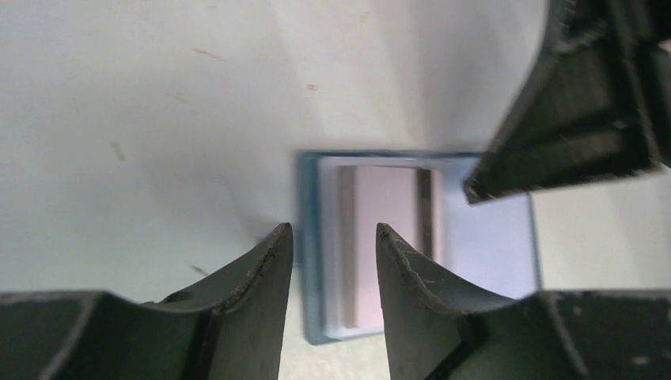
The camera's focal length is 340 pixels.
> how far away is point (644, 252) from point (225, 203)
(in cm) Number only.
31.1
> which one is more distant point (644, 252) or point (346, 135)
point (644, 252)
> How far is point (612, 100) from point (58, 147)? (in cm) Number only.
24.6
> Tell me the distance from the viewpoint to point (225, 203). (in cm) Number only.
17.7
> Find the depth of point (20, 201). (in cm) Number only.
15.2
> Let me check the distance from point (70, 184) to point (20, 201). (in cm) Number only.
2.0
> camera to point (612, 100) distance pls
(in cm) Number only.
13.8
